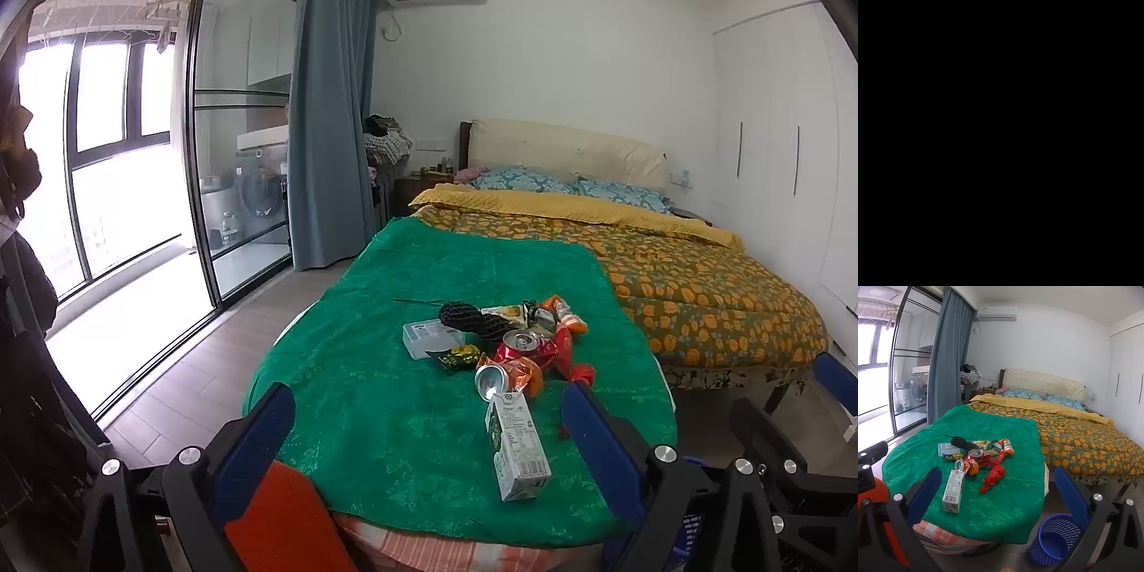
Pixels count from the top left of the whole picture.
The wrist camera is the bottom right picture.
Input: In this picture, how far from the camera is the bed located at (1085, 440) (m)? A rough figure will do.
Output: 0.8 m
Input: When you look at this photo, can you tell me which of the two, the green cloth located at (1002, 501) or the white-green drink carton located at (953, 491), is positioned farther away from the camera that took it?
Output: the green cloth
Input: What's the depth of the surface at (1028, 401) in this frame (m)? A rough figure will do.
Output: 1.7 m
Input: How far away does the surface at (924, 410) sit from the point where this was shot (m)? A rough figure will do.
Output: 2.1 m
